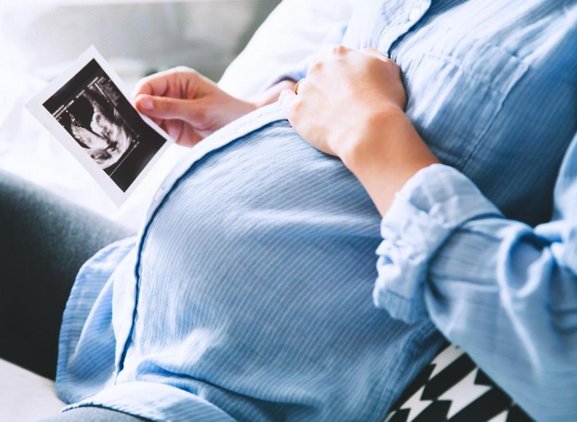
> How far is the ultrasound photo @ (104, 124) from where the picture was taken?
Estimated at 72.2cm.
